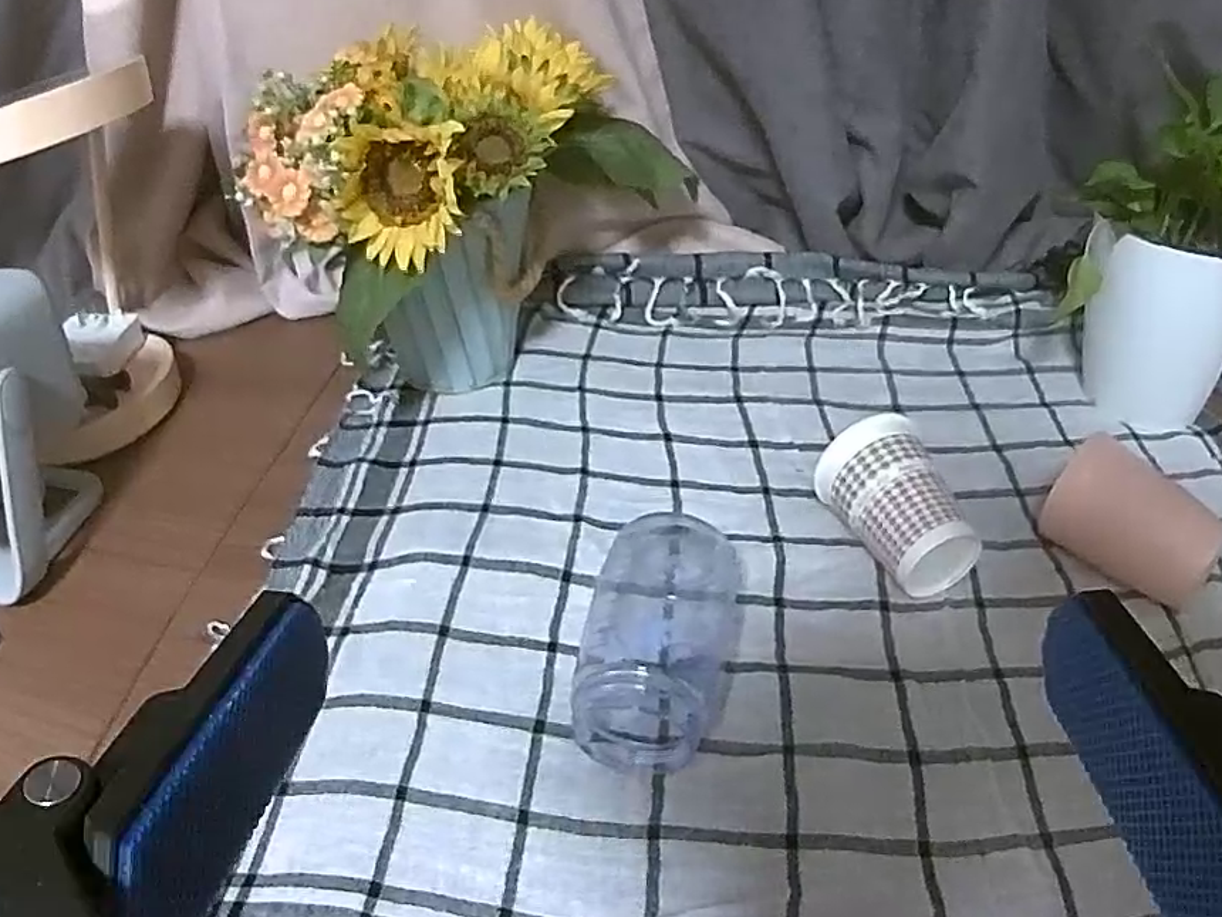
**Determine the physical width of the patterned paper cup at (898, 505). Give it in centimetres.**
Probably around 5.7 centimetres.

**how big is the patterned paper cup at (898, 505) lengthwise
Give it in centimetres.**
Probably 11.1 centimetres.

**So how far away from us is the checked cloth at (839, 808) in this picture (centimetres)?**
That's 34.9 centimetres.

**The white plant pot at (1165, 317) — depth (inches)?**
Roughly 22.0 inches from the viewpoint.

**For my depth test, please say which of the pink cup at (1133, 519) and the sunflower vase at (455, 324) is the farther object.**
That's the sunflower vase.

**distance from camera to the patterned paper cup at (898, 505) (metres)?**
Approximately 0.464 metres.

